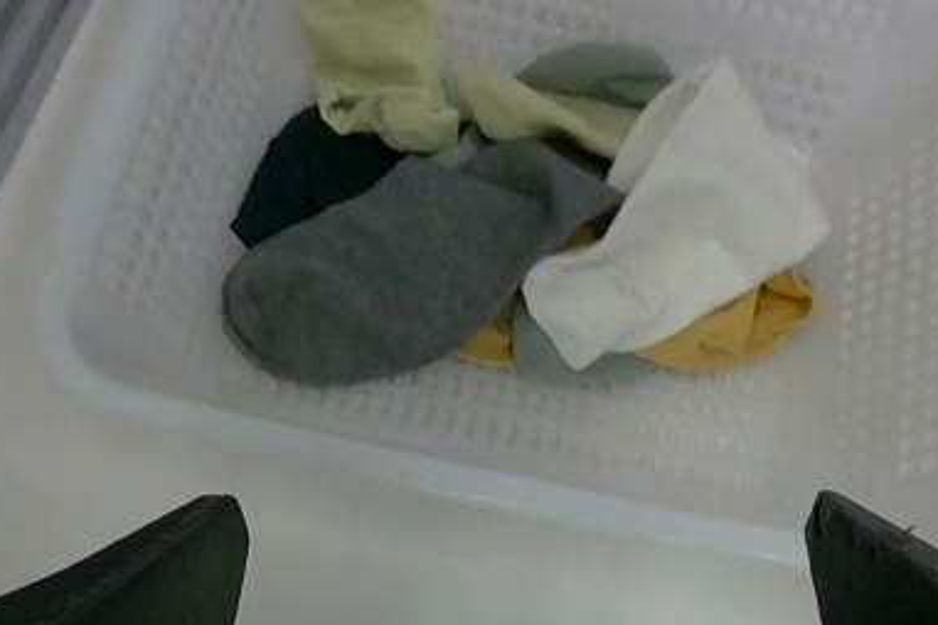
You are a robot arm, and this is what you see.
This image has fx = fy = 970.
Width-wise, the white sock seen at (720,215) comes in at 7.6 centimeters.
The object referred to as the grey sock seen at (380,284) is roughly 15.8 centimeters long.
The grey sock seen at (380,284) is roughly 7.8 centimeters across.
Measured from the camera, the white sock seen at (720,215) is 39.6 centimeters away.
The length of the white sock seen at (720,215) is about 13.0 centimeters.
